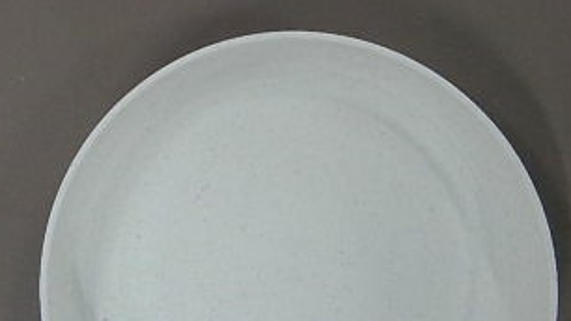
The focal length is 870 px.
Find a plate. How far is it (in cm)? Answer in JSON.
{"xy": [299, 286], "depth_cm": 36.2}
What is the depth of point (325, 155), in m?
0.36
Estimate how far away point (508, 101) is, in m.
0.37
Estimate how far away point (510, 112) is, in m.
0.37
